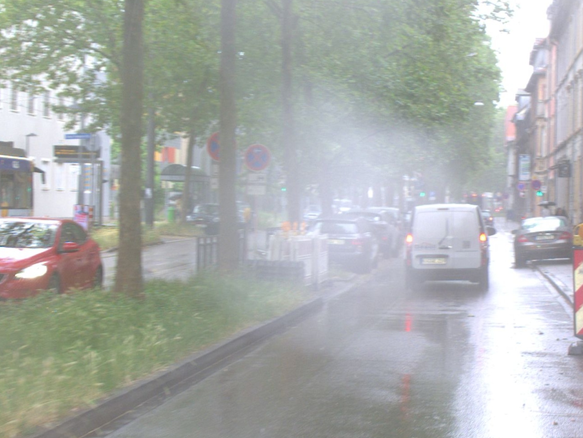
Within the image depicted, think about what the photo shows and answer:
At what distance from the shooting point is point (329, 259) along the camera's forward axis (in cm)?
3248

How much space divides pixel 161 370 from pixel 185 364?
808 millimetres

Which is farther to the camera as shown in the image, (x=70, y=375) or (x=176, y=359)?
(x=176, y=359)

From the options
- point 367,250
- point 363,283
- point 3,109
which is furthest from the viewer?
point 3,109

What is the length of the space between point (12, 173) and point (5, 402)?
45.1 meters

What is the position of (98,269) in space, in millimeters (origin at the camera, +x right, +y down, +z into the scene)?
(-3000, 774, 24227)

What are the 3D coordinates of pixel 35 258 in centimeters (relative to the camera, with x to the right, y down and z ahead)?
(-363, 55, 2220)

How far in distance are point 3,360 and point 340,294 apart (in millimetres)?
19914

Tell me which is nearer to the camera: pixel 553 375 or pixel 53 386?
pixel 53 386

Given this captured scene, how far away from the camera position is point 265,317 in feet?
68.2

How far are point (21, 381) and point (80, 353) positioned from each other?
1.38m

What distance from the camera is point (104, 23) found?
5280cm

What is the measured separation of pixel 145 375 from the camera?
13.5 m

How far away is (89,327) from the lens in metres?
15.2

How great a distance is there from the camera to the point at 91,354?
12864mm

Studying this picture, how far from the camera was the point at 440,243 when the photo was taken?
31781 mm

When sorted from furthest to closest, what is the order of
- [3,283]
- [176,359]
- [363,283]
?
[363,283] > [3,283] > [176,359]

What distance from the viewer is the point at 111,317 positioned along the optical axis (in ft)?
52.0

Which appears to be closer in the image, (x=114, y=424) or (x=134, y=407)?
(x=114, y=424)

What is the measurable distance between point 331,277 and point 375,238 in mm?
6428

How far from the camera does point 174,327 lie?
52.9 ft

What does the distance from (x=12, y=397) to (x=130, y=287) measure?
9057 mm

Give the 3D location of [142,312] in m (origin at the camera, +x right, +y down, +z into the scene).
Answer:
(-1.60, 1.00, 16.82)
